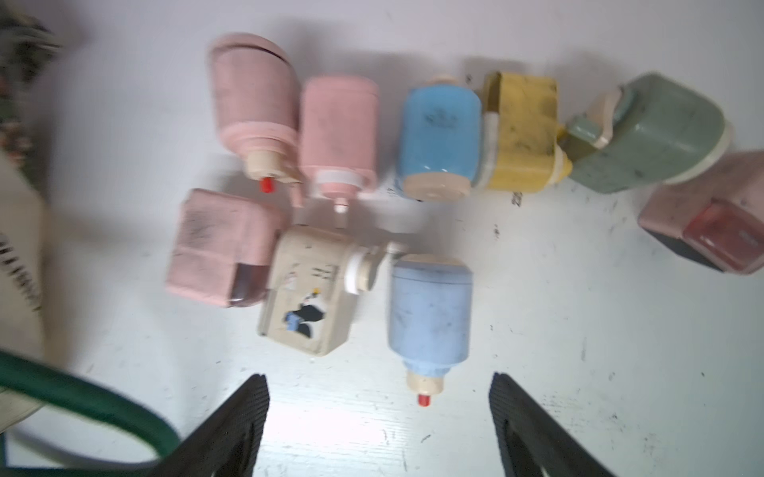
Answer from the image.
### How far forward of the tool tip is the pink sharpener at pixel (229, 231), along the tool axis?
~0.114 m.

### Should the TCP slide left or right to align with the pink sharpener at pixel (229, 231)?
Left.

